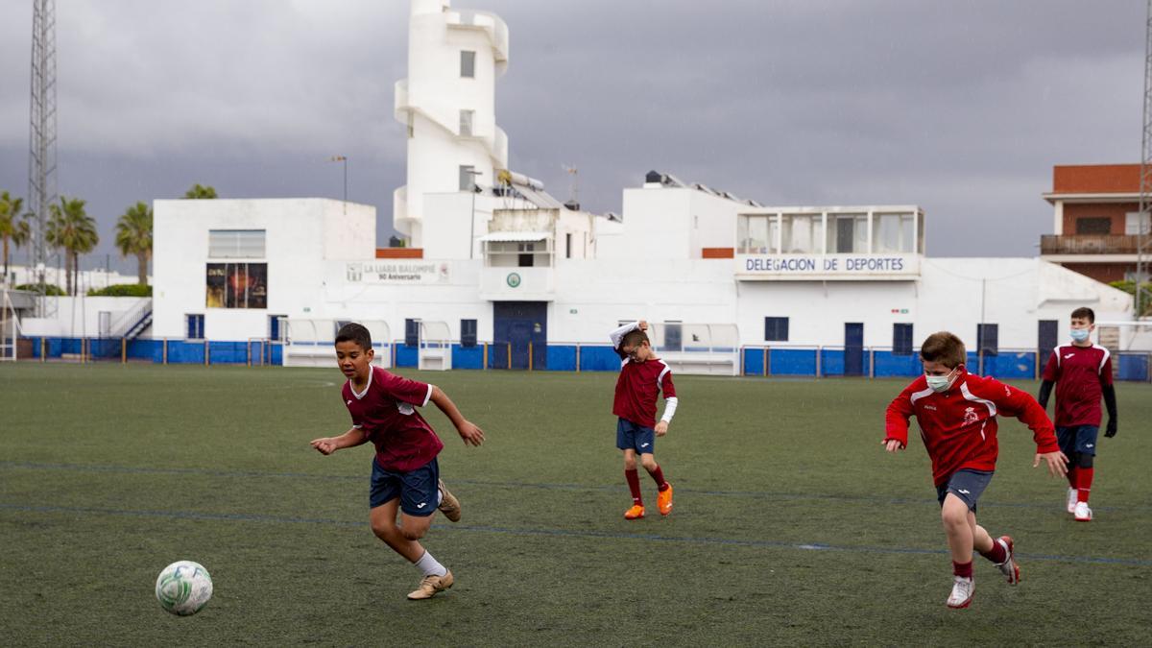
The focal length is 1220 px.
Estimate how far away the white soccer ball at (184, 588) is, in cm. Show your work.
Edge pixels: (154, 588), (213, 588)
Actual span ≈ 30.7 cm
Span in the image = 213 - 154 = 59 px
Depth = focal length * actual span / span in the image = 1220 * 30.7 / 59 = 634.8 cm
